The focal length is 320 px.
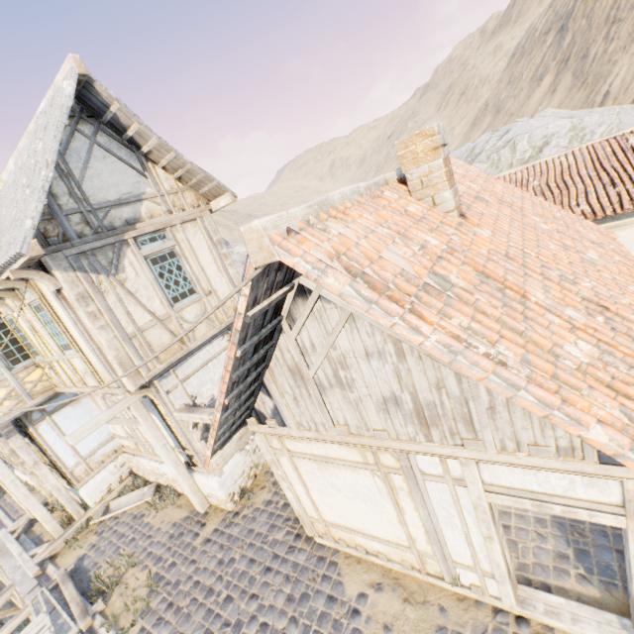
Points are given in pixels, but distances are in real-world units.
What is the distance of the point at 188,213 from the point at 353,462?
7195mm

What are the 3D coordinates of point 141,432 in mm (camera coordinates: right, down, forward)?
(-5114, 3356, 9219)

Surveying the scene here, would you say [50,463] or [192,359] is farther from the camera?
[50,463]

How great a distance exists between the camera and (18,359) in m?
8.64

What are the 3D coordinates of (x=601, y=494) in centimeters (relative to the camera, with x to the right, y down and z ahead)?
(274, 171, 304)

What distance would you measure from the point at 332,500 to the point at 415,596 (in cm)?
185

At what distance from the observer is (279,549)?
6609mm

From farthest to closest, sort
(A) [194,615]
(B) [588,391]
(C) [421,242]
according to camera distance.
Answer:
(A) [194,615]
(C) [421,242]
(B) [588,391]

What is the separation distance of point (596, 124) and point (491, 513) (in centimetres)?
2679

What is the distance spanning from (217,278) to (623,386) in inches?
324

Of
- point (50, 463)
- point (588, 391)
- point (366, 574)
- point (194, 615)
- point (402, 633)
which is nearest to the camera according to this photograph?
point (588, 391)

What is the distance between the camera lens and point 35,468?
902cm

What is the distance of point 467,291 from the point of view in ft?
9.07

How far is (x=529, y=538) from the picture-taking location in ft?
16.9

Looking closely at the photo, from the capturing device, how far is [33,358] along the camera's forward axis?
29.0 feet

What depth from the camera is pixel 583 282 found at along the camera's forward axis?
3877mm

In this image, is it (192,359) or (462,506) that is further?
(192,359)

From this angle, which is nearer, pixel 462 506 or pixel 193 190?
pixel 462 506

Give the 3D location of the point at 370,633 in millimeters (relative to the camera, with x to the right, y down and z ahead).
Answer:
(820, 4809, 4816)

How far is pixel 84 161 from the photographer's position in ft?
21.4

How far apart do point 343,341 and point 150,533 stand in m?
8.65

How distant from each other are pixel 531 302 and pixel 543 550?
4561 millimetres

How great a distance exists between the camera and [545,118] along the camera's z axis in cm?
2241
